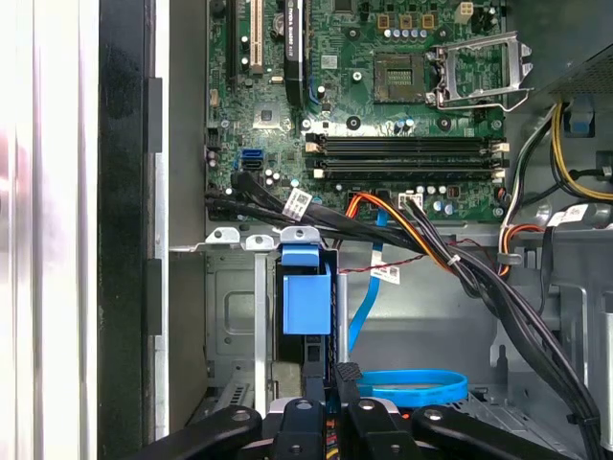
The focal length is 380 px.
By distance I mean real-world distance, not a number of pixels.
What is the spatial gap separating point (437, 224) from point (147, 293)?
0.794 feet

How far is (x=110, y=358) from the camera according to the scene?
0.15m

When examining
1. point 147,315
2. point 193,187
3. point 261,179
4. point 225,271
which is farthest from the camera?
point 225,271

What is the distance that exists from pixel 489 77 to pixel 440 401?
266mm

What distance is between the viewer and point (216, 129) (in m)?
0.30

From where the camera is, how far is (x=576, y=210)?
9.23 inches

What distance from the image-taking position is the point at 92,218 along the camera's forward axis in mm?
331

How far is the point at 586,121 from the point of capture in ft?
1.06

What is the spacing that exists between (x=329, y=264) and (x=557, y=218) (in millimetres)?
169

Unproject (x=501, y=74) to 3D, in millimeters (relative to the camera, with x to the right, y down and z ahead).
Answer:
(161, -131, 308)

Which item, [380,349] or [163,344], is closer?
[163,344]

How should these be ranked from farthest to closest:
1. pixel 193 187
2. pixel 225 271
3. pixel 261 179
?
pixel 225 271, pixel 261 179, pixel 193 187

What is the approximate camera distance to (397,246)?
281 mm

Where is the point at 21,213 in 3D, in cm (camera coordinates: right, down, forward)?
(-24.8, -1.8, 33.0)

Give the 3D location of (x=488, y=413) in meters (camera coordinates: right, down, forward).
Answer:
(0.141, 0.137, 0.288)

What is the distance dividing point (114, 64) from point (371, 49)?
225 millimetres

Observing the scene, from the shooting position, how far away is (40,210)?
1.084ft

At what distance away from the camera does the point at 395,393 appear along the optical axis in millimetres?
166

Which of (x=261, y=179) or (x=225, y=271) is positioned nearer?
(x=261, y=179)

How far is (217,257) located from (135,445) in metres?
0.18

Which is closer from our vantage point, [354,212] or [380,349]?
[354,212]

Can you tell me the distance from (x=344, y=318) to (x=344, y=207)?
144mm

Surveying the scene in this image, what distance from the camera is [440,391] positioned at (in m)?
0.17
